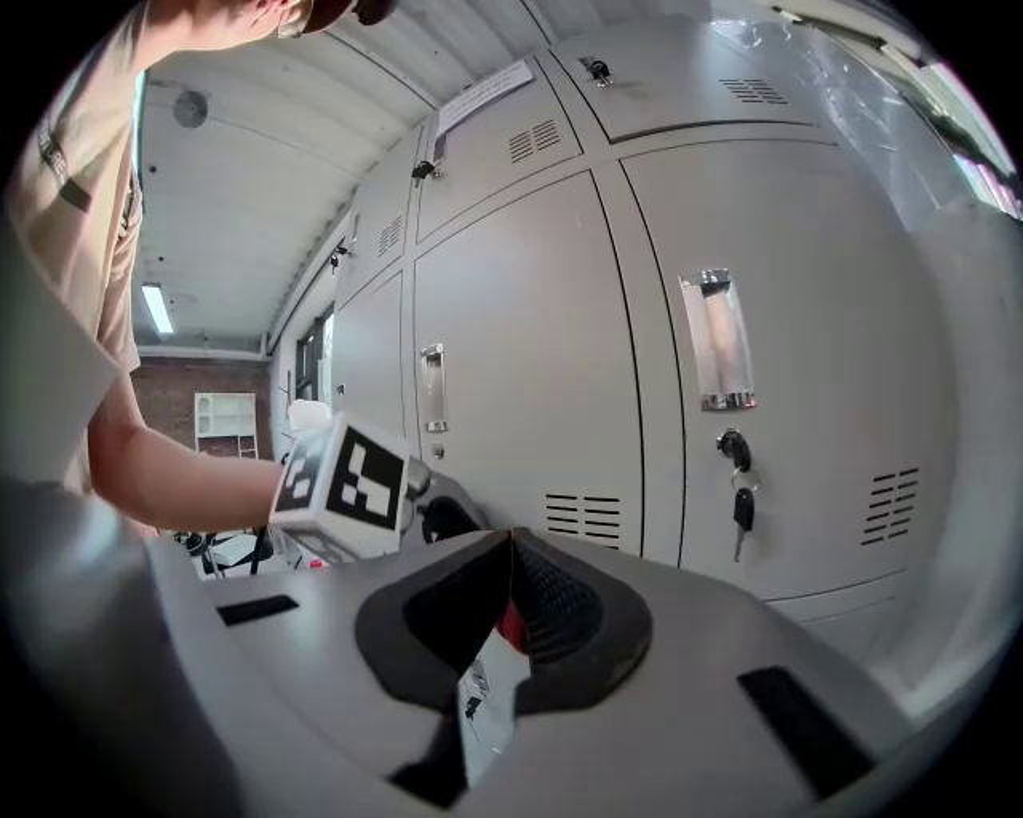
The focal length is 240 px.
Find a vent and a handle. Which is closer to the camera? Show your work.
Vent: pixel (595, 518), depth ≈ 19.2 cm
Handle: pixel (432, 357), depth ≈ 28.5 cm
Depths: 19.2 < 28.5
Closer: vent
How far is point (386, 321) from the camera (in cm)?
33.9
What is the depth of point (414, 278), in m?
0.30
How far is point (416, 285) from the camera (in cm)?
30.2
